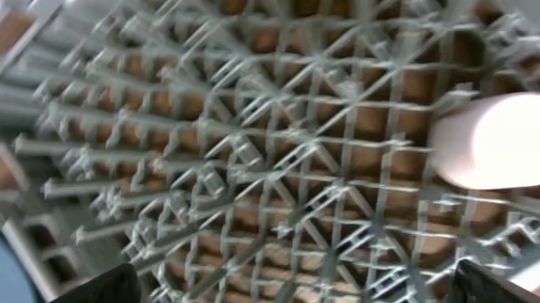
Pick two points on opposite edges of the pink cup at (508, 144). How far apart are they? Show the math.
Actual size: about 5.7 cm
Edges: (504, 94), (512, 187)
Size in the image = sqrt((512 - 504)^2 + (187 - 94)^2) = 93 px
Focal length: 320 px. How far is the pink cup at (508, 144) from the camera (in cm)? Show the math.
Depth = focal length * actual size / size in the image = 320 * 5.7 / 93 = 19.6 cm
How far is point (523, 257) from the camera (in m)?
0.272
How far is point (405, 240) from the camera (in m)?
0.300
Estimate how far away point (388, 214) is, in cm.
30.6
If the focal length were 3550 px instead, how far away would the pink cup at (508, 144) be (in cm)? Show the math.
Depth = focal length * actual size / size in the image = 3550 * 5.7 / 93 = 217.6 cm
